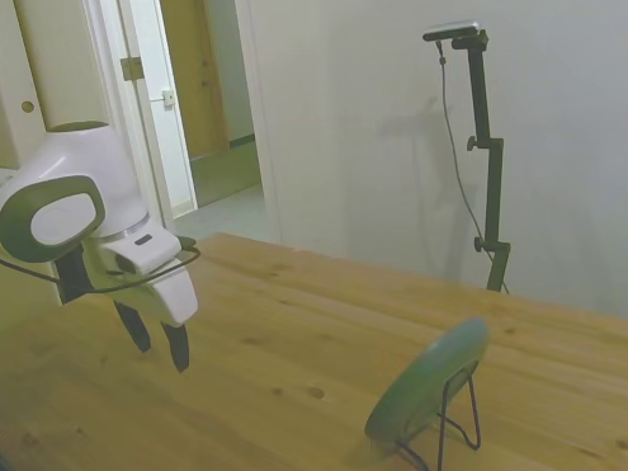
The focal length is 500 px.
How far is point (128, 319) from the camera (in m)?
0.708
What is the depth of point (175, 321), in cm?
60.1
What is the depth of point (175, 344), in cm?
65.5
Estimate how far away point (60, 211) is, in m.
0.520
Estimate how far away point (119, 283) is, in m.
0.658
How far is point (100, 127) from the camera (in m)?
0.573
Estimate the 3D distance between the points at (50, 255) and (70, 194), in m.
0.067
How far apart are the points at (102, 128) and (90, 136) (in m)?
0.017
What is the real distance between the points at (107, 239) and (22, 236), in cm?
10.7
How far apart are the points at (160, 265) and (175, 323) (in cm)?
7.5
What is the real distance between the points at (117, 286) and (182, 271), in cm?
12.1
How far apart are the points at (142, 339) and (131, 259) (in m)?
0.209
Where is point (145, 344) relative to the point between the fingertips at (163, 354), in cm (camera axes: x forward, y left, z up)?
2.3, 3.2, 0.7
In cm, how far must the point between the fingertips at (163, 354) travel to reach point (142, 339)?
4.2
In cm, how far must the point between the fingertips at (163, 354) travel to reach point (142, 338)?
4.3
